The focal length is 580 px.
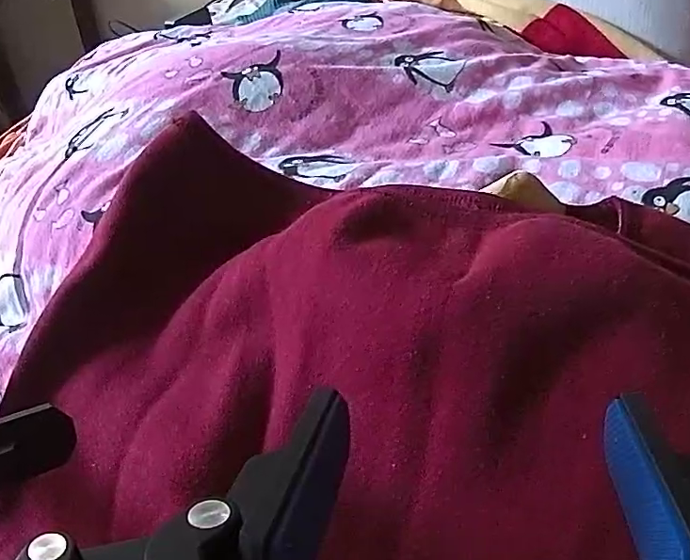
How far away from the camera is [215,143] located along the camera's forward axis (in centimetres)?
23.0

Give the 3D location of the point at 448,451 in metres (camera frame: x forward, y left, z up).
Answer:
(0.152, -0.027, -0.047)

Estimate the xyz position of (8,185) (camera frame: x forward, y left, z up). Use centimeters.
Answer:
(37.4, 25.4, 6.3)

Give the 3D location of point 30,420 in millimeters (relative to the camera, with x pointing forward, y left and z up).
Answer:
(149, 94, -41)

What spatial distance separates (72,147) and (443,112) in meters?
0.260

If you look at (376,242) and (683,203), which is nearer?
(376,242)

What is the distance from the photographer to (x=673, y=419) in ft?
0.438

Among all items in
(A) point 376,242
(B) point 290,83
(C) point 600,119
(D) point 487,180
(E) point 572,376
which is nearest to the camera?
(E) point 572,376

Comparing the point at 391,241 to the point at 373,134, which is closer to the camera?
the point at 391,241

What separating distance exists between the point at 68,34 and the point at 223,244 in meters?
1.897

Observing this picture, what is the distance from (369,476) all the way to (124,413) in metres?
0.094

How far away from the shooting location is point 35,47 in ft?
5.998

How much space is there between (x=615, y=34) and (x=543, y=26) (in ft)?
0.247

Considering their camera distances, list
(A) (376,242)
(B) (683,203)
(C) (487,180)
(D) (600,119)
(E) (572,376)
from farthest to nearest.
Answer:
(D) (600,119), (C) (487,180), (B) (683,203), (A) (376,242), (E) (572,376)

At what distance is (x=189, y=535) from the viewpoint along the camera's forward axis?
0.077 metres

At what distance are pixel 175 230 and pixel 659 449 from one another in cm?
19.2

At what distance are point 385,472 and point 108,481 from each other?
99mm

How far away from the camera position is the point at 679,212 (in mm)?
219

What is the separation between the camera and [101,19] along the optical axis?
1.646 metres

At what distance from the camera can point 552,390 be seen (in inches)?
5.97

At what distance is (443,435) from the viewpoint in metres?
0.154

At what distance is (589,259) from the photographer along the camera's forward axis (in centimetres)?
15.9

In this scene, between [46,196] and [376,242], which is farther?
[46,196]
